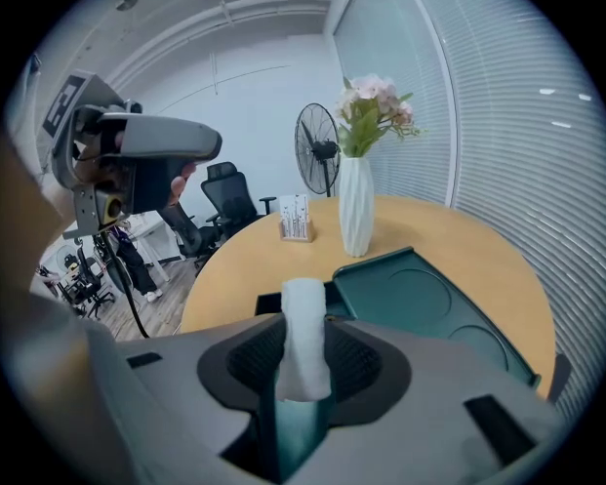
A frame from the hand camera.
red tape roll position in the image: not in this picture
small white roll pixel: (304, 331)
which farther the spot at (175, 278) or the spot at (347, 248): the spot at (175, 278)
